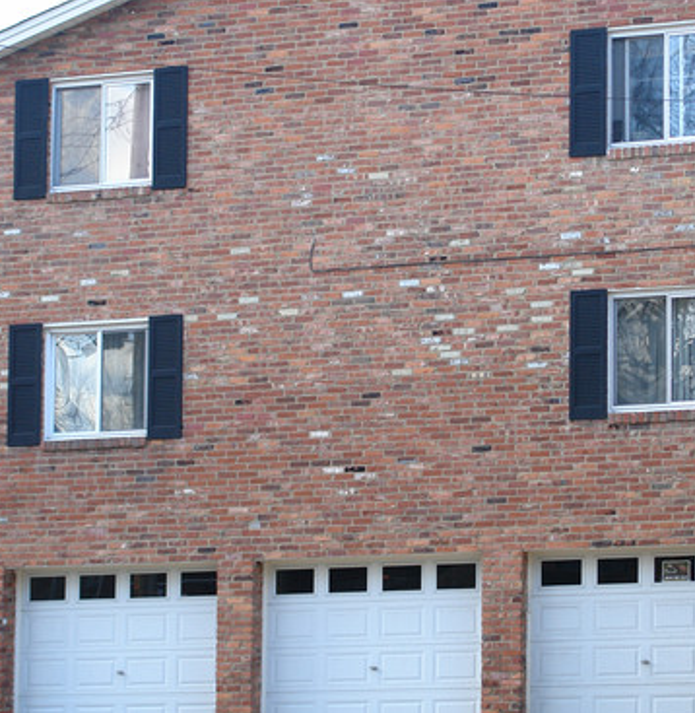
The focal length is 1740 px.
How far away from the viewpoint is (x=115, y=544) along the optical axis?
64.5 ft

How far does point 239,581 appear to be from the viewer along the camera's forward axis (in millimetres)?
19202

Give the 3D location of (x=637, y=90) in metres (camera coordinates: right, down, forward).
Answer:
(3.14, -2.88, 18.69)

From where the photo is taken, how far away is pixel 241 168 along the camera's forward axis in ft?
64.5

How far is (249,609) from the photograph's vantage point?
19154 mm

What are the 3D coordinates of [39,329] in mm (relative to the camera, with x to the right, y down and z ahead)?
(-3540, -314, 20099)

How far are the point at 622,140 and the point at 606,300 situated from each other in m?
1.77

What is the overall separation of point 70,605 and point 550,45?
8347mm

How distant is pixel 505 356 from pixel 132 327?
4.39 m

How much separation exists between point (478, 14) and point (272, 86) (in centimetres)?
247

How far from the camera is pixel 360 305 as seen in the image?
62.5 feet

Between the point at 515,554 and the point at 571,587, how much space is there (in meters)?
0.78

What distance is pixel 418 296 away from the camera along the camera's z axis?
18.9m

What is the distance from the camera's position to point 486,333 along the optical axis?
18.6 meters

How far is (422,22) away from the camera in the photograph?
19.3 m

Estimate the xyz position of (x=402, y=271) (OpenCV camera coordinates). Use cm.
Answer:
(61, -93, 1895)

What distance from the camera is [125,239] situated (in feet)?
65.5

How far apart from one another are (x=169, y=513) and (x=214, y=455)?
0.83 meters
